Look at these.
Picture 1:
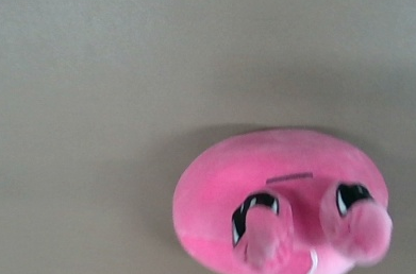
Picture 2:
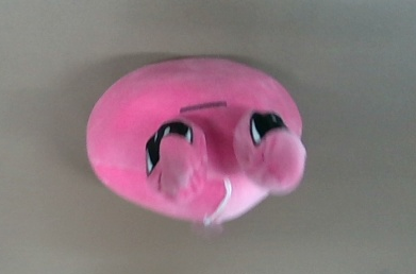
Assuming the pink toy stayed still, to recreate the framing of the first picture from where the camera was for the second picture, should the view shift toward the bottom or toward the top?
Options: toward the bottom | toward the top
toward the top
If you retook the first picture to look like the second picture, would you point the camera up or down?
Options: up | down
down
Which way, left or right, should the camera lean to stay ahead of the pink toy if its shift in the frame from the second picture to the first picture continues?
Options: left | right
right
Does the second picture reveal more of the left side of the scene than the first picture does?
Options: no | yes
no
